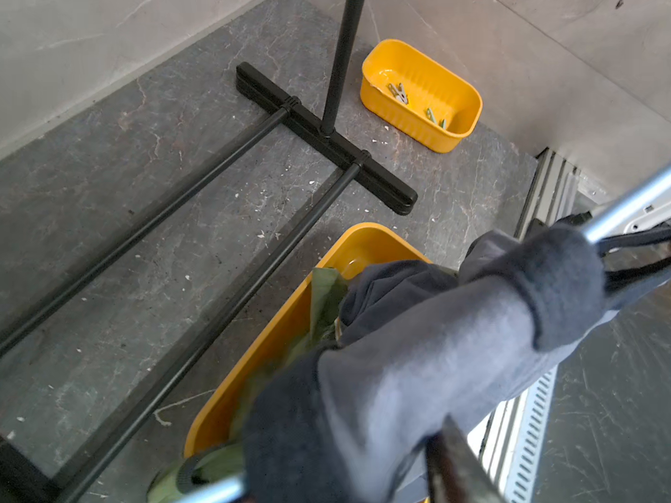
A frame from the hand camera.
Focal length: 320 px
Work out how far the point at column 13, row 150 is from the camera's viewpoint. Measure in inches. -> 19.3 inches
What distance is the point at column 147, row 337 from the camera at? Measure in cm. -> 42.6 centimetres
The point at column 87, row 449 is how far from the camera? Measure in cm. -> 37.7 centimetres
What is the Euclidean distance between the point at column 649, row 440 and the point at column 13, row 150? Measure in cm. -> 104.1 centimetres
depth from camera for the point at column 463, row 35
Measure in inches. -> 26.4 inches
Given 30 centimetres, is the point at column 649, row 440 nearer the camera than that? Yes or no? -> no
